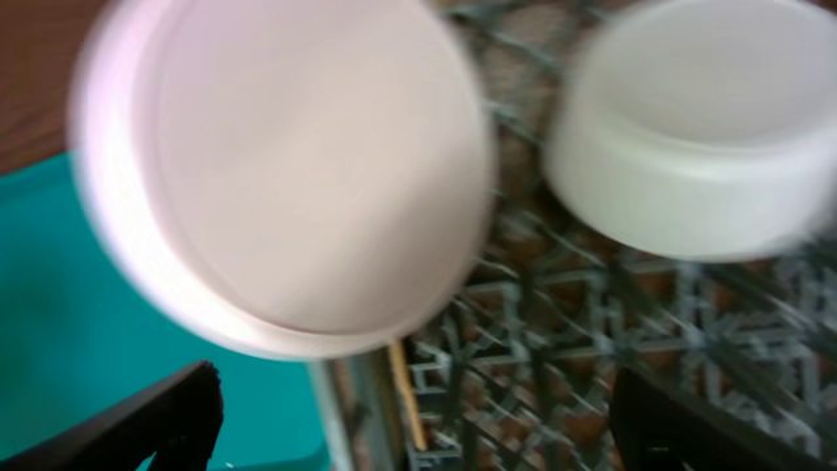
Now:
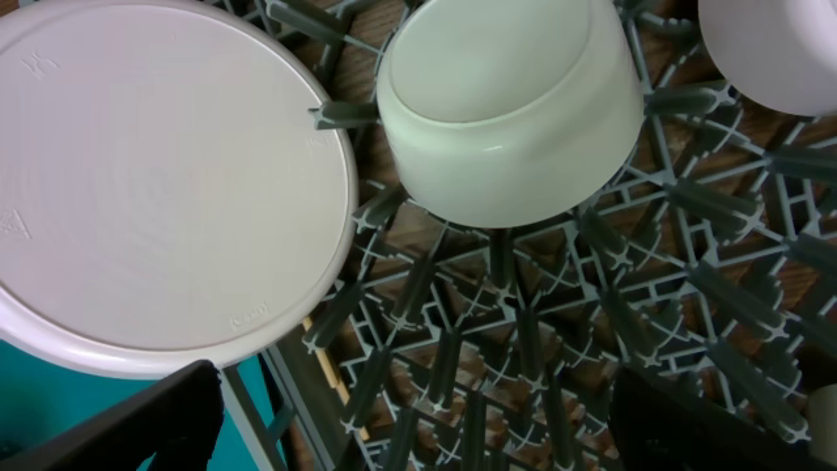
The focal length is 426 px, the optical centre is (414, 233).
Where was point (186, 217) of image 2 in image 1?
[350, 189]
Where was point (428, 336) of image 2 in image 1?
[510, 353]
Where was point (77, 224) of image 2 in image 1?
[254, 176]
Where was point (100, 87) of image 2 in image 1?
[300, 31]
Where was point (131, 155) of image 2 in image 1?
[314, 110]
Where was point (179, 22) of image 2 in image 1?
out of view
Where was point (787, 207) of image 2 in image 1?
out of view
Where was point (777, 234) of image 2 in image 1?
out of view
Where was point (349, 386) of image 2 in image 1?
[414, 392]
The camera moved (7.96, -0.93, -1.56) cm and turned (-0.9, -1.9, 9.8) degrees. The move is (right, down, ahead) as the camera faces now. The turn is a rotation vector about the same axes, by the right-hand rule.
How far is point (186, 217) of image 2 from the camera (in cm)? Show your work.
Same point in image 1: (350, 189)
Lens distortion: small
Corrected for the turn = (350, 189) rotated by (0.9, 1.9, -9.8) degrees = (357, 193)
Parallax in x = 357 - 186 = 171 px
Pixels from centre = 357 - 414 = -57 px
Depth = (focal length * move right - pixels from centre * move ahead) / parallax = (426 * 7.96 - (-57) * (-1.56)) / 171 = (3390.96 - 88.92) / 171 = 3302.04 / 171 = 19.3 cm
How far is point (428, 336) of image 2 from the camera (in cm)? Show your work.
Same point in image 1: (510, 353)
Lens distortion: small
Corrected for the turn = (510, 353) rotated by (0.9, 1.9, -9.8) degrees = (543, 328)
Parallax in x = 543 - 428 = 115 px
Pixels from centre = 543 - 414 = 129 px
Depth = (focal length * move right - pixels from centre * move ahead) / parallax = (426 * 7.96 - 129 * (-1.56)) / 115 = (3390.96 - (-201.24)) / 115 = 3592.2 / 115 = 31.2 cm
